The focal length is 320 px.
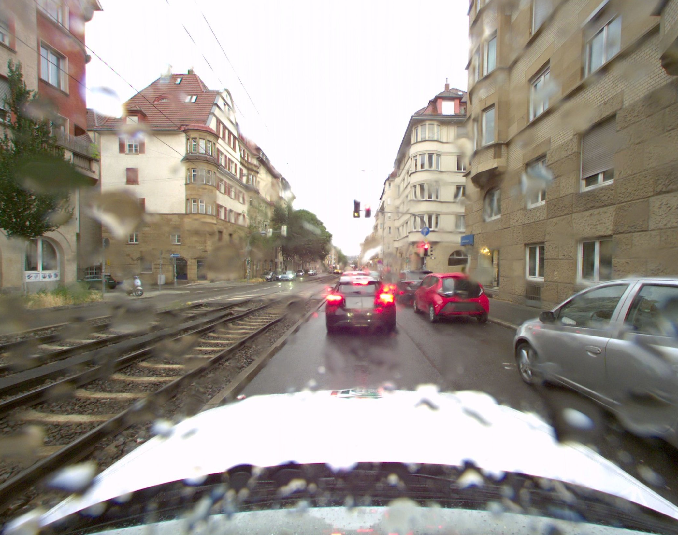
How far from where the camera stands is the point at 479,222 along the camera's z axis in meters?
16.9

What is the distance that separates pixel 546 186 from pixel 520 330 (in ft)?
28.9

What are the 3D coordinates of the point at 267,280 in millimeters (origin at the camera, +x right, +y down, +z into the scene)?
(-9851, 1810, 44664)

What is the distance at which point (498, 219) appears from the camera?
47.7 feet

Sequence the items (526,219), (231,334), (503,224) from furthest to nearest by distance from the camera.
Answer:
1. (503,224)
2. (526,219)
3. (231,334)

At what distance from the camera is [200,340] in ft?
24.9

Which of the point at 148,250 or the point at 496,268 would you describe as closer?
the point at 496,268

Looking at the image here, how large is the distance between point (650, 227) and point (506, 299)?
287 inches

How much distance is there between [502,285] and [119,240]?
3825cm

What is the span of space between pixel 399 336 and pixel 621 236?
6.21 meters

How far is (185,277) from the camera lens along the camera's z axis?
35.8m

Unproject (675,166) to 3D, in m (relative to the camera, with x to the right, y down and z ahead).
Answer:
(7.09, -2.10, 6.37)

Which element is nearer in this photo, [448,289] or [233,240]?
[448,289]

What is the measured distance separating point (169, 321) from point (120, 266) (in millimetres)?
31140

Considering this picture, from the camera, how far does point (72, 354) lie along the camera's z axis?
611cm

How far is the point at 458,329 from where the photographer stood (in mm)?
8069

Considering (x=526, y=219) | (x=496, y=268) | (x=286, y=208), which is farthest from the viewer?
(x=286, y=208)

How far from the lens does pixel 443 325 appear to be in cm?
851

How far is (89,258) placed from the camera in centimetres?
3801

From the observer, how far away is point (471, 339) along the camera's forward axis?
861 cm

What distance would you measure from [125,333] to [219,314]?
10.6ft

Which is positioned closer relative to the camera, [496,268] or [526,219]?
[526,219]

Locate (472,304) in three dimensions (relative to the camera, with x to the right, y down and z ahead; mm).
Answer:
(3791, 1045, 8769)
